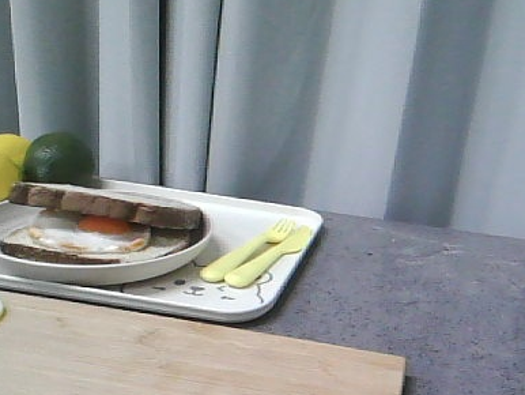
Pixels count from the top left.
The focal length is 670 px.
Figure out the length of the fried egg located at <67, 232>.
Roughly 98 millimeters.
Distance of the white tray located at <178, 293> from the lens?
Roughly 540 millimeters.
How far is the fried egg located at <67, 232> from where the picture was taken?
Roughly 562 millimeters.
